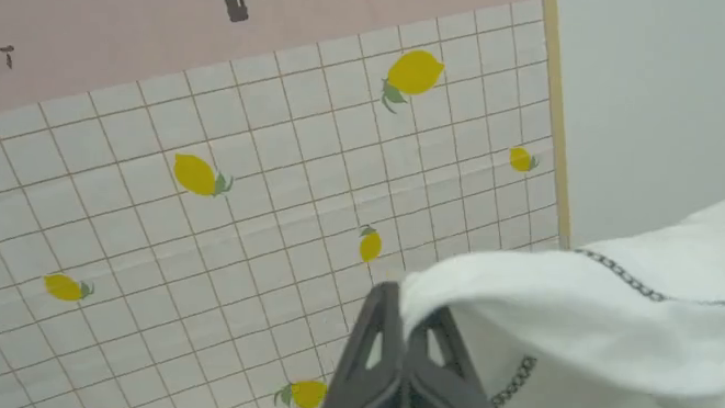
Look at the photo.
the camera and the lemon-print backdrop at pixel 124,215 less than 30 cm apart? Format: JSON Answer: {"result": false}
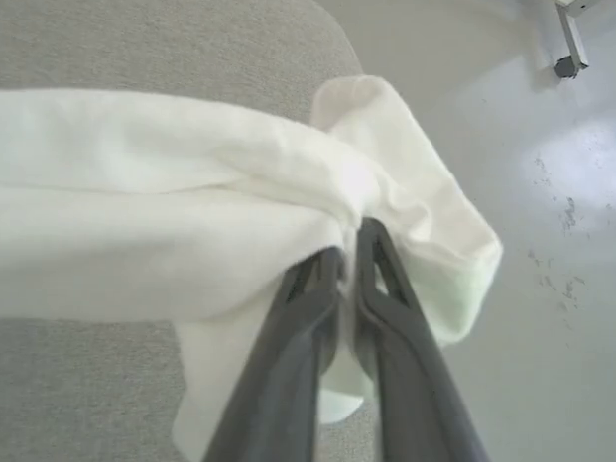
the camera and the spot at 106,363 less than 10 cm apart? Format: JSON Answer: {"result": false}
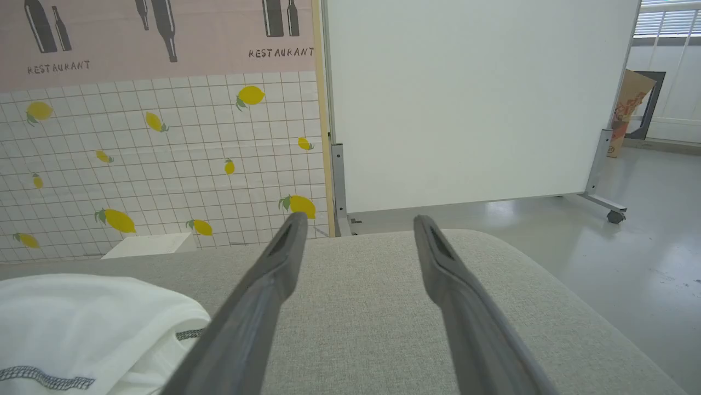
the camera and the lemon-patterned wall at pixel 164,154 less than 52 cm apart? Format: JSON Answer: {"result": false}
